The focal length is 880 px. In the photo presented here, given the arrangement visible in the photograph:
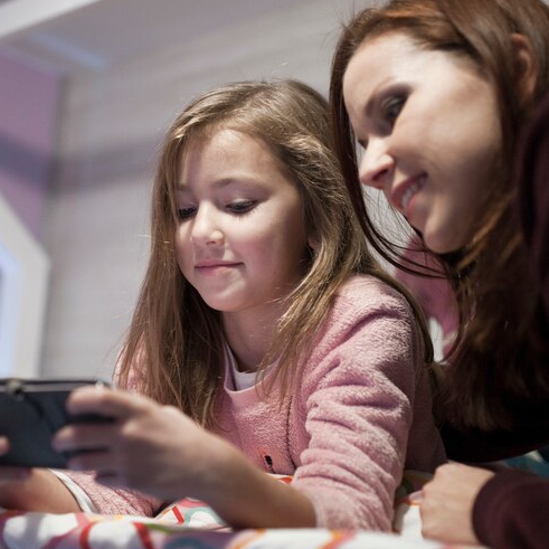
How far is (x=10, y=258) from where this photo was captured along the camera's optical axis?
2.13 m

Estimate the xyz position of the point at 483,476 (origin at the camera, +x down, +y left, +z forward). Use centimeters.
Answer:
(16, -16, 68)

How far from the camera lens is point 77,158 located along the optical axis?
2.31 meters

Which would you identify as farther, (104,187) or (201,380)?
(104,187)

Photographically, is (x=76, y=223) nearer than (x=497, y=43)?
No

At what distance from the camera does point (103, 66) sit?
2.33 meters

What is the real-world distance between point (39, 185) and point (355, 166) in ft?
5.15

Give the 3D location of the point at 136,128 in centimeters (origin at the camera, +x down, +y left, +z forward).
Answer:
(-37, 34, 221)

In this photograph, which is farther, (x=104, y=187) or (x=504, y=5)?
(x=104, y=187)

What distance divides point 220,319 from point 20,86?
4.83 feet

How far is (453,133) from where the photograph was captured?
0.70 m

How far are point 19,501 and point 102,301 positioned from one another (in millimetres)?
1441

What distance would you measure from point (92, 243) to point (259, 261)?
1353 millimetres

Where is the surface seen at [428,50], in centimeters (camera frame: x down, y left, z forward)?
(-19, -13, 75)

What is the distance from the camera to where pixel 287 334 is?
902 mm

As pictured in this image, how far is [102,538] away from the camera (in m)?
0.62

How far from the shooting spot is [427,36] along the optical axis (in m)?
0.75

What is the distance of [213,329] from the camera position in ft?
3.47

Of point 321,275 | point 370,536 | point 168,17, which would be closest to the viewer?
point 370,536

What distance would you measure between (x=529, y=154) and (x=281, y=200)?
0.42 m

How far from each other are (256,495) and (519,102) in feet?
1.19

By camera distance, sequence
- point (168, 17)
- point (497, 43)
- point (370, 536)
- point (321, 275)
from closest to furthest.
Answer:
point (370, 536)
point (497, 43)
point (321, 275)
point (168, 17)

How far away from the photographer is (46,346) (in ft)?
7.32
